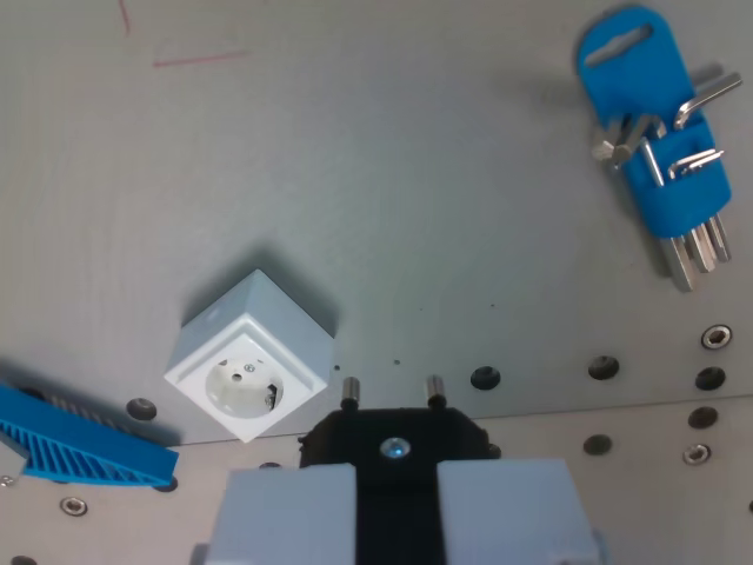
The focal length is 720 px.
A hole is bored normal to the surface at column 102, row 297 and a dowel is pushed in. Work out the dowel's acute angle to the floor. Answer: 90°
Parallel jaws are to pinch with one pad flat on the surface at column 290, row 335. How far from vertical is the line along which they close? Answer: 89°
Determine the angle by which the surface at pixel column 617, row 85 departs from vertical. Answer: 84°
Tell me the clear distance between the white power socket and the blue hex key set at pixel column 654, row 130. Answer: 0.169 meters
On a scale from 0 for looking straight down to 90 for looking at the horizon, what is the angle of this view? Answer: 29°
